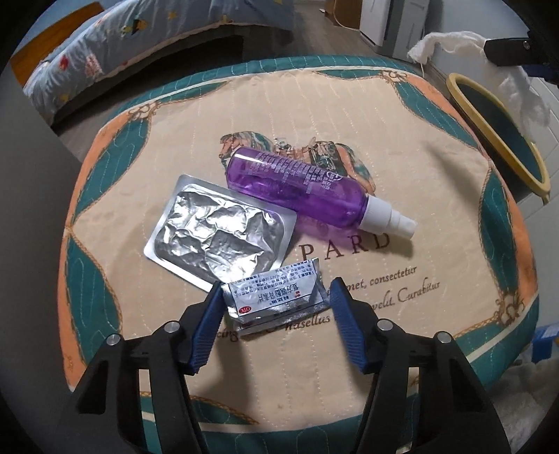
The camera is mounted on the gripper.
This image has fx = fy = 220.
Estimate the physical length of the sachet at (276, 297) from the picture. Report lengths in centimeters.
About 5.6 cm.
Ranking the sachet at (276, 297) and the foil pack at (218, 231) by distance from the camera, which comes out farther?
The foil pack.
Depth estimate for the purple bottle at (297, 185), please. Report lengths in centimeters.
About 12.2 cm.
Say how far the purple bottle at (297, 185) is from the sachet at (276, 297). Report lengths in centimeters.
About 6.4 cm.
